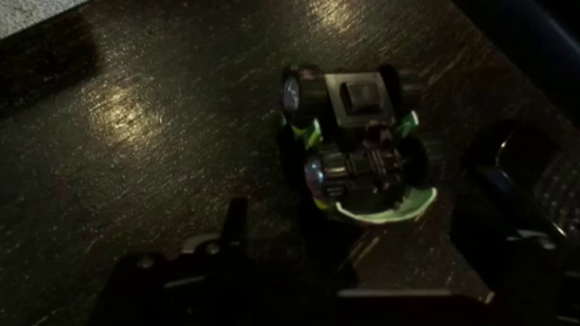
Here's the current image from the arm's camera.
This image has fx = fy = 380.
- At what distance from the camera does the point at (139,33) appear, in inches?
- Somewhere near 7.9 inches.
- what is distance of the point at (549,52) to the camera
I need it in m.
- About 0.551 meters from the camera.
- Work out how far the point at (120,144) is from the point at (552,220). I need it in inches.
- approx 9.7 inches
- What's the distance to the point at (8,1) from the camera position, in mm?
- The point at (8,1) sits about 587 millimeters away.
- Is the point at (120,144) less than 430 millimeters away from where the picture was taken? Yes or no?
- yes
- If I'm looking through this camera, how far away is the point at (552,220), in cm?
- It's about 22.9 centimeters away.
